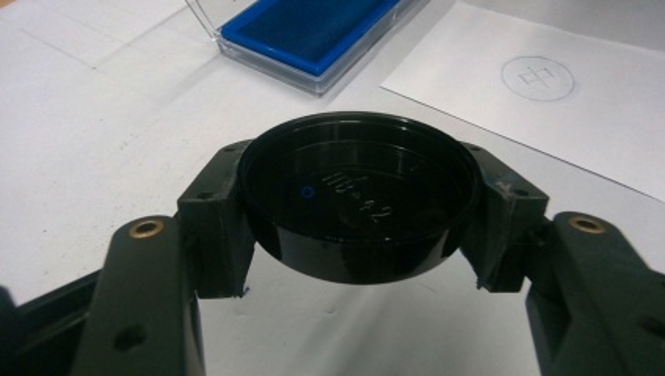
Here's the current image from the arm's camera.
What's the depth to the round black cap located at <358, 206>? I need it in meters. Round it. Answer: About 0.10 m
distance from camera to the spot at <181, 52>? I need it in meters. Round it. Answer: About 0.24 m
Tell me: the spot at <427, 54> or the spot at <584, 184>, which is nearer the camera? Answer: The spot at <584, 184>
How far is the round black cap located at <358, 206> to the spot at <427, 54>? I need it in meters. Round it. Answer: About 0.16 m
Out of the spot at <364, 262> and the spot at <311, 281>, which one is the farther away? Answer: The spot at <311, 281>
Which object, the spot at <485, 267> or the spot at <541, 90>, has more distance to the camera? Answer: The spot at <541, 90>
